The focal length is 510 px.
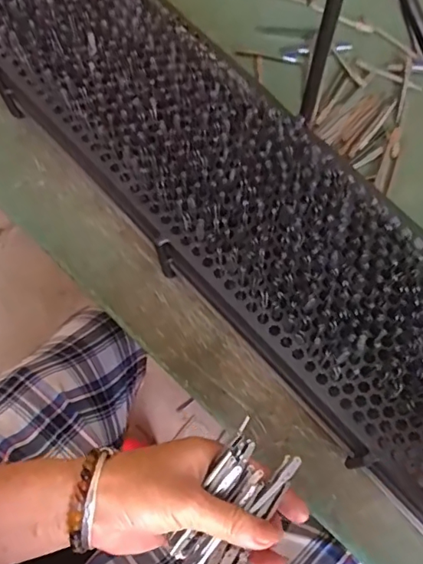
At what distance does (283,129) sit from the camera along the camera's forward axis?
407 mm

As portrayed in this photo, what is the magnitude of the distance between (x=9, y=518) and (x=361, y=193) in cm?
32.0

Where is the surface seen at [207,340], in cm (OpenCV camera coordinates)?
(-0.3, 5.2, 42.4)

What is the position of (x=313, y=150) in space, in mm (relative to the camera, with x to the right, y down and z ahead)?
(76, -92, 400)

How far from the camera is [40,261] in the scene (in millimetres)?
1122

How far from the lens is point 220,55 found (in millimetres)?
449

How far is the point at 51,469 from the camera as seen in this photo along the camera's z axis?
0.28 metres

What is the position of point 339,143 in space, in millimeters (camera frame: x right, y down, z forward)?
(118, -121, 498)

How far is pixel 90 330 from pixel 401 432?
1.289 ft

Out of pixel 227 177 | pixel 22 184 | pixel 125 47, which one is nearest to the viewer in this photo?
pixel 227 177

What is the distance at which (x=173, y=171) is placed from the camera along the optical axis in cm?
39.7

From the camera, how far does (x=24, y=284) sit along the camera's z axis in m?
1.13

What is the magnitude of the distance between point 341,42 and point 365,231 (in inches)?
9.64

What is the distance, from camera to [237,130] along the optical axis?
0.41m

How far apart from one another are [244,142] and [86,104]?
128 mm

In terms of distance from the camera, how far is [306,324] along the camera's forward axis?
355 mm

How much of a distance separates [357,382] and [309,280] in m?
0.08

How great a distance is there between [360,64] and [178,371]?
343 millimetres

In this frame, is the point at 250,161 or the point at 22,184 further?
the point at 22,184

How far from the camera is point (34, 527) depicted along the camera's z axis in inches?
10.62

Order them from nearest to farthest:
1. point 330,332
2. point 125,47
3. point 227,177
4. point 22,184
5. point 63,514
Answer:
point 63,514 → point 330,332 → point 227,177 → point 125,47 → point 22,184

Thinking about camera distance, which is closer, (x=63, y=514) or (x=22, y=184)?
(x=63, y=514)

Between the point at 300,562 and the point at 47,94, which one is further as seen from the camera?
the point at 47,94
